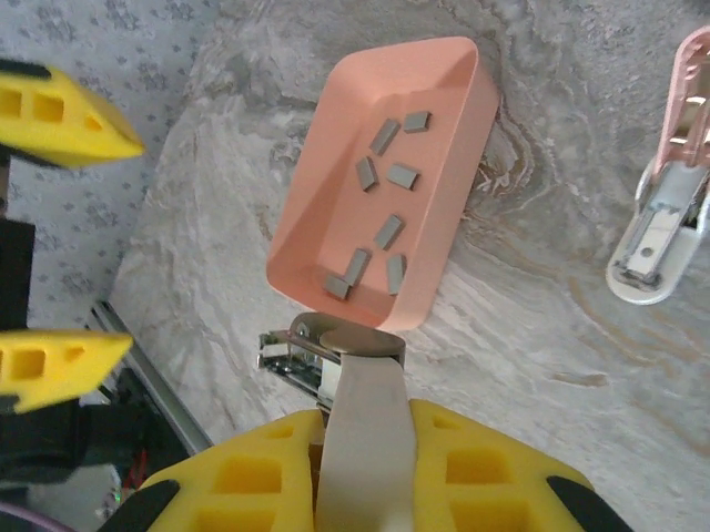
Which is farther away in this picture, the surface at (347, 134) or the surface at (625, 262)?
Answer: surface at (347, 134)
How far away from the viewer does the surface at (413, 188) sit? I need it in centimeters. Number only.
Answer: 29.9
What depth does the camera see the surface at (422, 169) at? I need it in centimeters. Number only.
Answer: 29.8
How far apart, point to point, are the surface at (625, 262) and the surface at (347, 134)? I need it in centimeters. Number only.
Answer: 22.2
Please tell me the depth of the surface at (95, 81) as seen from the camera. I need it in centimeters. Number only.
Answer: 62.5
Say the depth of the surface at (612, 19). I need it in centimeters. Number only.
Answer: 23.4
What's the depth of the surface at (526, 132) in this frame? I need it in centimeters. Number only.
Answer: 25.5
